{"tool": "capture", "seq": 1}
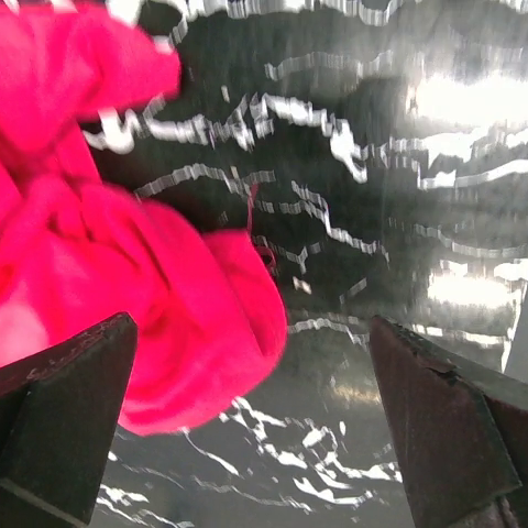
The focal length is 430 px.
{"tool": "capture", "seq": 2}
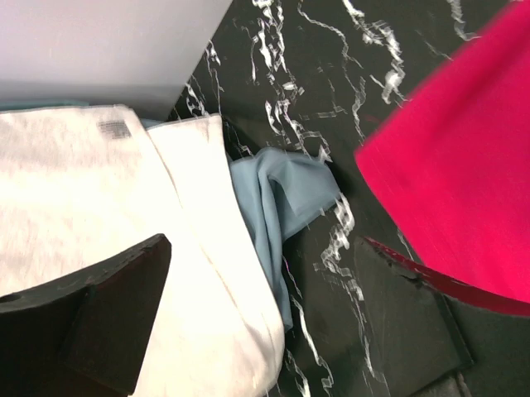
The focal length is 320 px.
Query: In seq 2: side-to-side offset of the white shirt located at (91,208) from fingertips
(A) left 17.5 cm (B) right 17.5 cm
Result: A
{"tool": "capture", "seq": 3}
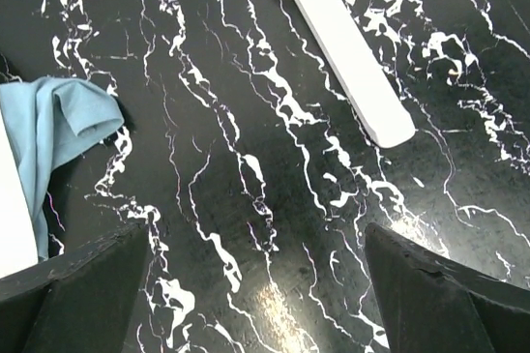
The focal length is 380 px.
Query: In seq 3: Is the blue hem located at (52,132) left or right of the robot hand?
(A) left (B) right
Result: A
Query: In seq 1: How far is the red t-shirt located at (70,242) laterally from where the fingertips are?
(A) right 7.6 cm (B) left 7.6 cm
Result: B
